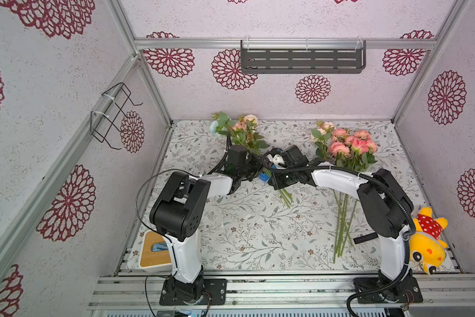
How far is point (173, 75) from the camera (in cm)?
107.2
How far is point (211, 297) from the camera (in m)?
0.741
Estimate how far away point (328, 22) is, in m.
0.904
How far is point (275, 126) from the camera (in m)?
1.222
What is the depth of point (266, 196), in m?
0.973
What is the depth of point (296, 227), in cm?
88.9
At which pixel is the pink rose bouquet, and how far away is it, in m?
(340, 145), 1.062 m
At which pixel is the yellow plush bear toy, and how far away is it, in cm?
(429, 246), 78.1 cm
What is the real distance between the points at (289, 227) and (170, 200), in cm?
49.8
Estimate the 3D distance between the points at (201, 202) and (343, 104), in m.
0.917
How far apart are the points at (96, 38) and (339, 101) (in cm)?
100.9
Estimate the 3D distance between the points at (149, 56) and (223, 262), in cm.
86.0
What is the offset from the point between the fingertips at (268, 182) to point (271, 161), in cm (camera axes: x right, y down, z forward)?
1.4, -8.5, -5.4
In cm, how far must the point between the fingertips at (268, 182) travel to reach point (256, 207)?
10.7
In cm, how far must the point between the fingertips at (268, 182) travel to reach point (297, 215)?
16.8
